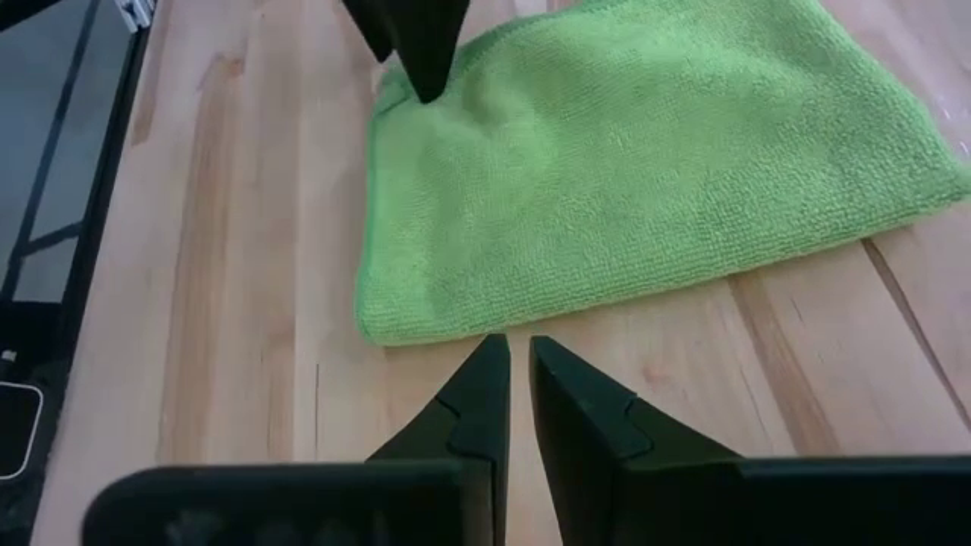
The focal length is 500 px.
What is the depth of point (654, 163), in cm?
20.0
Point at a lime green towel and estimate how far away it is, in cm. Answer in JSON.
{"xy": [662, 143], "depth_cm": 20.2}
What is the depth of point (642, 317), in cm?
18.0
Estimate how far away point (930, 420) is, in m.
0.142
